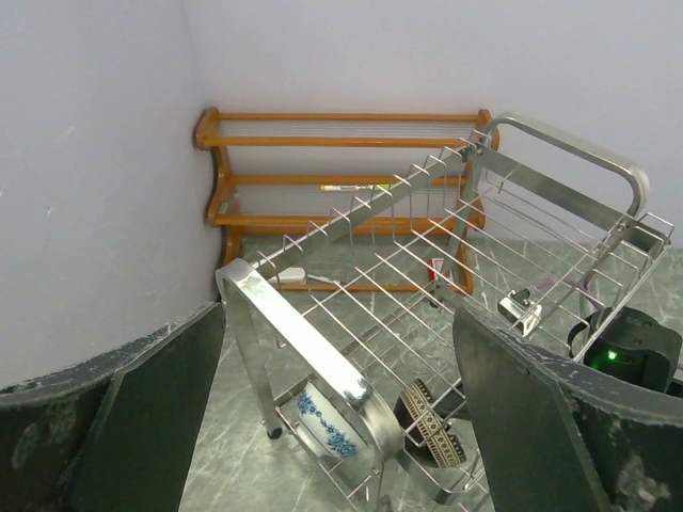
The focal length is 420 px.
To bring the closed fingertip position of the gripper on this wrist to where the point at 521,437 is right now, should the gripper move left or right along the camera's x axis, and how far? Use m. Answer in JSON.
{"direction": "right", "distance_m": 0.040}

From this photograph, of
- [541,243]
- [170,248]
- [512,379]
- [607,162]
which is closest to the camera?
[512,379]

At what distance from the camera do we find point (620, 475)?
62 mm

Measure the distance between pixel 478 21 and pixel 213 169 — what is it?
516mm

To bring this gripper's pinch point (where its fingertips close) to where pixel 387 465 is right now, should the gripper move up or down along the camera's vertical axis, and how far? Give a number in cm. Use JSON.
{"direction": "down", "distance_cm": 11.5}

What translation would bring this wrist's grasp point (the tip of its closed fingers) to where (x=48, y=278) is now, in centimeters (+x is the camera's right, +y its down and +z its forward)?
(-26.7, -0.1, 22.7)

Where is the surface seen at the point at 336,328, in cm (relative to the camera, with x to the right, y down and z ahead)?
(-0.7, 12.9, 78.0)

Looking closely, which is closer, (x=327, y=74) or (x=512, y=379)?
(x=512, y=379)

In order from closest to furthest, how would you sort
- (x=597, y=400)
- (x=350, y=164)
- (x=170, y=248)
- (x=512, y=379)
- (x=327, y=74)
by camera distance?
(x=597, y=400) < (x=512, y=379) < (x=170, y=248) < (x=327, y=74) < (x=350, y=164)

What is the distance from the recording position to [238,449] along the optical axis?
2.056ft

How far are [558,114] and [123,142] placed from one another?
69.8 centimetres

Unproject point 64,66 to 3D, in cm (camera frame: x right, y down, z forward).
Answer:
(-25.9, -18.1, 38.8)

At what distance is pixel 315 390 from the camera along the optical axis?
1.766 feet

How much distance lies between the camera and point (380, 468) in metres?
0.268

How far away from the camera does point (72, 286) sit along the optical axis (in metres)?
0.407

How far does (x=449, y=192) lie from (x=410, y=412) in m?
0.485

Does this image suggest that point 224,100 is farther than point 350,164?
No

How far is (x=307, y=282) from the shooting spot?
85.1 centimetres

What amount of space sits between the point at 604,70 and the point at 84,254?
0.799 meters

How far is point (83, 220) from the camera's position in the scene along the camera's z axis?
0.422 metres

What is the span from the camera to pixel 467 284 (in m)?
0.812

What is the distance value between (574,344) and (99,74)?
1.886 feet

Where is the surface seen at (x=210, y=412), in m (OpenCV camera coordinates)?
(-0.208, 0.246, 0.666)

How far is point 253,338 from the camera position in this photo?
0.435 meters

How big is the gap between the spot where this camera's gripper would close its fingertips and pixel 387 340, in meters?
0.630

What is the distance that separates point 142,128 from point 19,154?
206 mm
